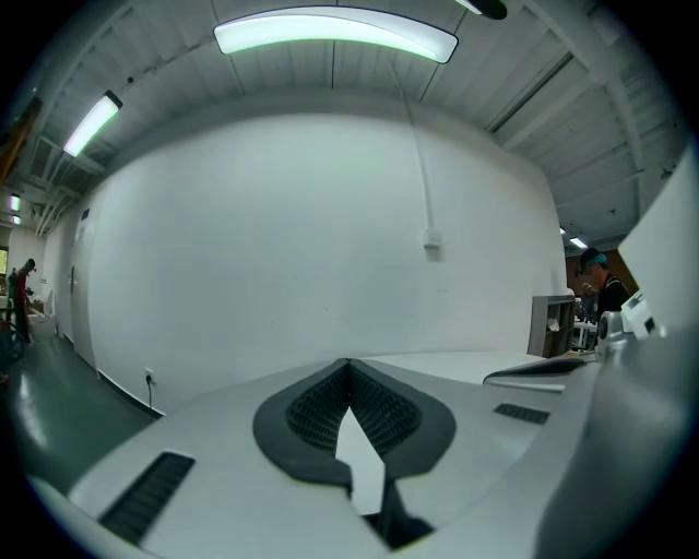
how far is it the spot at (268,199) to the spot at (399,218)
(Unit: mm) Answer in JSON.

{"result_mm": 674}

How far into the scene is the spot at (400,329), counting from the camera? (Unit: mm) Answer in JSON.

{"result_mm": 763}

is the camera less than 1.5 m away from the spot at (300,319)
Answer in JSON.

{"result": true}

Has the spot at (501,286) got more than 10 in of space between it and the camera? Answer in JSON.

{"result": true}

